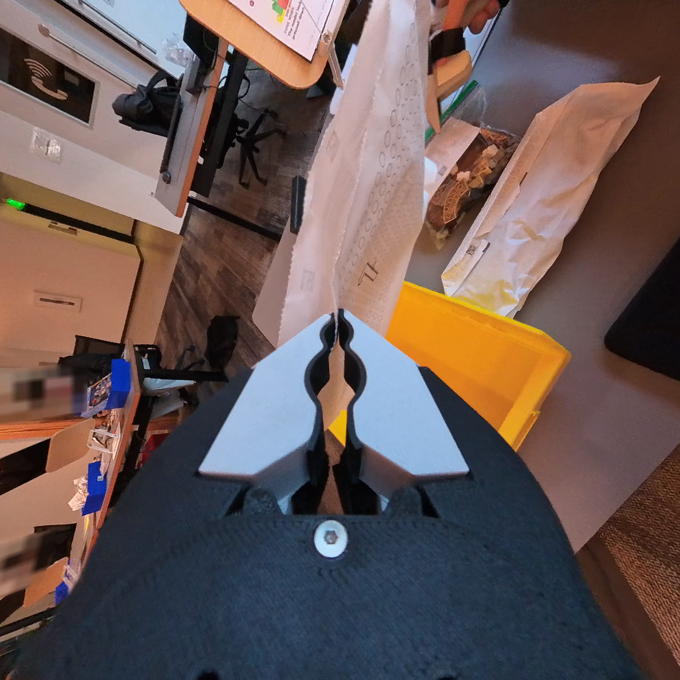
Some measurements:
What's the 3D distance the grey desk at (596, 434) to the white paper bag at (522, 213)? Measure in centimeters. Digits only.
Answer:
23.4
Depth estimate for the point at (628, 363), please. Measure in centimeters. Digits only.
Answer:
26.2
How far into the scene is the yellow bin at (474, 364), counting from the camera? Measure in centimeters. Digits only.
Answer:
35.5
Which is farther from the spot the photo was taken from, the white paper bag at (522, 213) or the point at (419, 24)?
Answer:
white paper bag at (522, 213)
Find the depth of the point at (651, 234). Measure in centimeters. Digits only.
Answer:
26.2
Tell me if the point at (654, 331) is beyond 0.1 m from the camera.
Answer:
Yes
